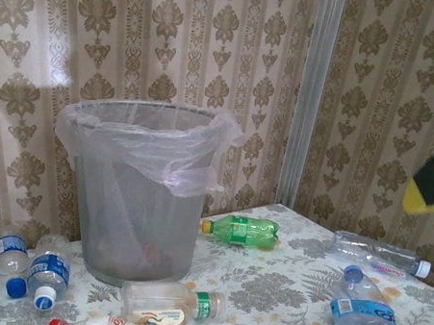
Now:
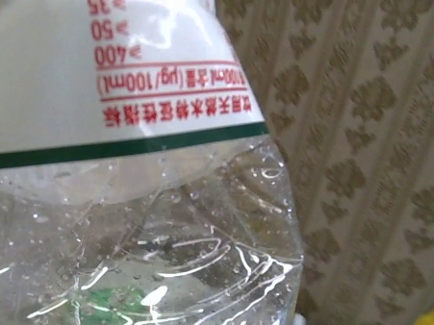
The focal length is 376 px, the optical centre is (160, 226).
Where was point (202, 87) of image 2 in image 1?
out of view
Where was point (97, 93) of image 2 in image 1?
out of view
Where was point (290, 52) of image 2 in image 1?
out of view
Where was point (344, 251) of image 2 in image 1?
out of view
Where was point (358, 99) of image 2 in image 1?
out of view
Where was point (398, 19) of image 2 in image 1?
out of view
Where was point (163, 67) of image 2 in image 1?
out of view
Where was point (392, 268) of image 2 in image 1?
out of view
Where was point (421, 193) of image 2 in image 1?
out of view
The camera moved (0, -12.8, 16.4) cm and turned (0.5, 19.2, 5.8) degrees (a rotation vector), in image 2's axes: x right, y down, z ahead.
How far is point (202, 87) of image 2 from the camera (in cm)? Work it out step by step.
Same point in image 1: out of view, so can't triangulate
Estimated depth ≈ 9.2 cm
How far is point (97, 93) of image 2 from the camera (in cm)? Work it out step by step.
Same point in image 1: out of view, so can't triangulate
Estimated depth ≈ 8.5 cm
